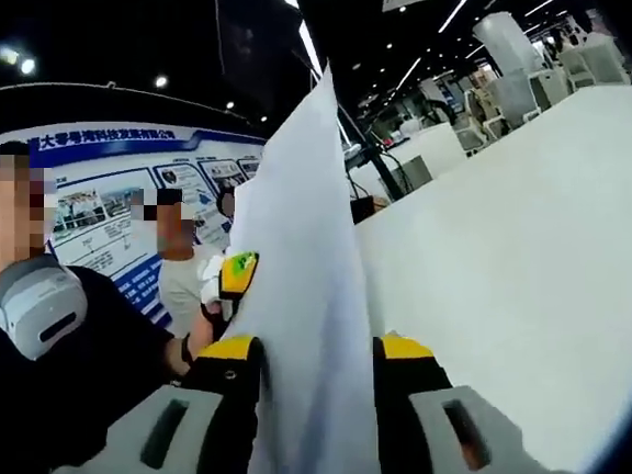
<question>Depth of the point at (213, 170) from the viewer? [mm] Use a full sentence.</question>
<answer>The camera is separated from the point at (213, 170) by 2743 mm.</answer>
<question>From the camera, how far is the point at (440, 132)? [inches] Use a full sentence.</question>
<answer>The estimated depth of the point at (440, 132) from the camera is 60.5 in.</answer>
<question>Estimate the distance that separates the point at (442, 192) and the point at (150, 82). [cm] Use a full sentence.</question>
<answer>The vector from the point at (442, 192) to the point at (150, 82) has a length of 306.6 cm.</answer>
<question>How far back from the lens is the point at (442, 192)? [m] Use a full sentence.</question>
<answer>The camera is separated from the point at (442, 192) by 0.354 m.</answer>
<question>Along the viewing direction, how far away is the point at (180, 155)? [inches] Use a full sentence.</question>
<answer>In this image, the depth of the point at (180, 155) is roughly 88.8 in.</answer>
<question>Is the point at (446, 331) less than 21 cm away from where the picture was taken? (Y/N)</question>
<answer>Y</answer>
